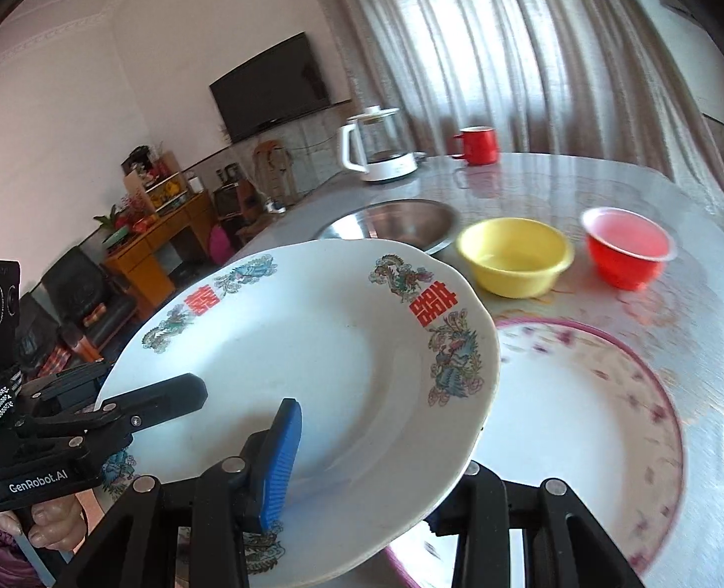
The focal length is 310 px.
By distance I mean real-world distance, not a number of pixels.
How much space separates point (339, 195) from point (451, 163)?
0.295 metres

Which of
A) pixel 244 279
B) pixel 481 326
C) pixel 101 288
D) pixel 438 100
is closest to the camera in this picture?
pixel 481 326

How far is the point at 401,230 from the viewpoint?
381 millimetres

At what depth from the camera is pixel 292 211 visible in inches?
27.01

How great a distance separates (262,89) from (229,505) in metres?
2.504

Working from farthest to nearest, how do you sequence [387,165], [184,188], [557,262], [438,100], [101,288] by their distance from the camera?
1. [184,188]
2. [101,288]
3. [438,100]
4. [387,165]
5. [557,262]

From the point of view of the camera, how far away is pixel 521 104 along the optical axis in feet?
4.319

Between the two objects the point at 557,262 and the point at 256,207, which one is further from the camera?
the point at 256,207

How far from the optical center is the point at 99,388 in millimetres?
123

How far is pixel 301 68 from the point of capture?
1.670m

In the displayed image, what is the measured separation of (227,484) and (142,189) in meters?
3.215

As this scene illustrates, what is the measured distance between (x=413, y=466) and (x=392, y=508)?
0.049ft

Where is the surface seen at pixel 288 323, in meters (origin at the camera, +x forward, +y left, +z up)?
(0.176, 0.043, -0.017)

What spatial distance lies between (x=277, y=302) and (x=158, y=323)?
3.20 inches

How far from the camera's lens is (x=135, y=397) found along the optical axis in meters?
0.099

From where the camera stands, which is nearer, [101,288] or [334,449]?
[334,449]

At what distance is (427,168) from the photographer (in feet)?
2.304

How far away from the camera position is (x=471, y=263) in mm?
277

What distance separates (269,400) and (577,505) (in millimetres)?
138

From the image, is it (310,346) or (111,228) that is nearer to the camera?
(310,346)

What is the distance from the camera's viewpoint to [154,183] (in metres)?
2.470

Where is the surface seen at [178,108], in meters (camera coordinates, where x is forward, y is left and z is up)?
(2.143, 1.703, 1.843)

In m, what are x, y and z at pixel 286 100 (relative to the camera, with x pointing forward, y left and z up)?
(1.870, 0.527, 1.428)
